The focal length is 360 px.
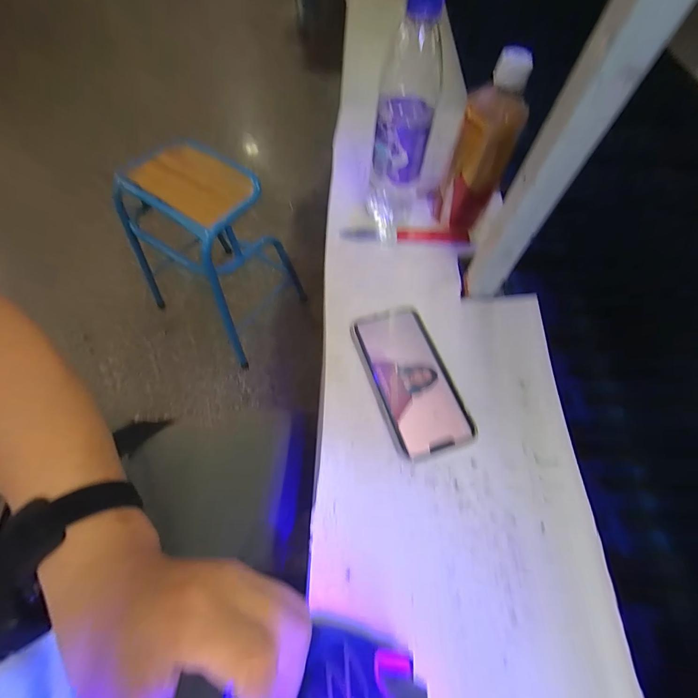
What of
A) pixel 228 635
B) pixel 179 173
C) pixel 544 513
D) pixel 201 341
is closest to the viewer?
pixel 228 635

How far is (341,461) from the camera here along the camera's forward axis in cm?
33.5

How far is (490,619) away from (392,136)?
462 mm

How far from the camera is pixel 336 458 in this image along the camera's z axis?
1.101 ft

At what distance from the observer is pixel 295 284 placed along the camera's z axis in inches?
45.94

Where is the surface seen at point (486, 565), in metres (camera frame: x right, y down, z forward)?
(0.118, 0.185, 0.307)

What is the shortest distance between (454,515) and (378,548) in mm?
74

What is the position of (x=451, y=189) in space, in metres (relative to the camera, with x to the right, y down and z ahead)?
(0.127, -0.196, 0.440)

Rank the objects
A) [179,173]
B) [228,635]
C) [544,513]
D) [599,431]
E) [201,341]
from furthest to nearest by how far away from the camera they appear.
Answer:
1. [201,341]
2. [179,173]
3. [599,431]
4. [544,513]
5. [228,635]

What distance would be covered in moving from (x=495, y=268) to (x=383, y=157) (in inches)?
6.99

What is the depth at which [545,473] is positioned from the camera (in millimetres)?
338

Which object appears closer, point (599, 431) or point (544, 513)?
point (544, 513)

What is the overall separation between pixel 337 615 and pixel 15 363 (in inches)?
12.09

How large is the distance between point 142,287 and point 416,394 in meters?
1.120

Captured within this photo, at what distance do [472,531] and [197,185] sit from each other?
946 mm

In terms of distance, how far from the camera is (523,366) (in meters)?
0.383

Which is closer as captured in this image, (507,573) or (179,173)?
(507,573)

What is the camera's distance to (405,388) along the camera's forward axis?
0.365 meters

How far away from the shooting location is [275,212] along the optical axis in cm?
140.0

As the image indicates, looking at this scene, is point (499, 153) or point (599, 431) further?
point (599, 431)

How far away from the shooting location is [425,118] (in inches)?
15.23

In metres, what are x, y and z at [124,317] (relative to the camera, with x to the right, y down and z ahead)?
(-0.748, -0.104, 1.193)

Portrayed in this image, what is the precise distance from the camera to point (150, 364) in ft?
3.890
